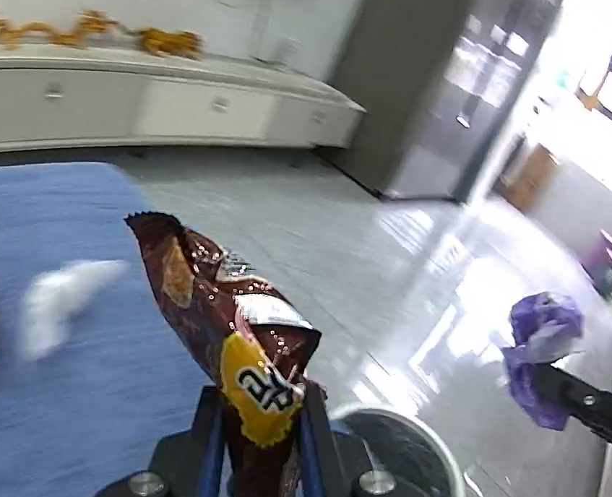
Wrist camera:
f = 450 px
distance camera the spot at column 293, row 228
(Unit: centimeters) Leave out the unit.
160

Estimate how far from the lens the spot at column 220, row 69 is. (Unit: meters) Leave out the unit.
1.55

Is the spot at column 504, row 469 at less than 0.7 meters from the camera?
nope

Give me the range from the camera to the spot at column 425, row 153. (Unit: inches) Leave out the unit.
87

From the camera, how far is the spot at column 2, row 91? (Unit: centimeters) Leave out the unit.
97

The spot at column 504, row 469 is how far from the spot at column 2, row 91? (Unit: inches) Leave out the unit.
68

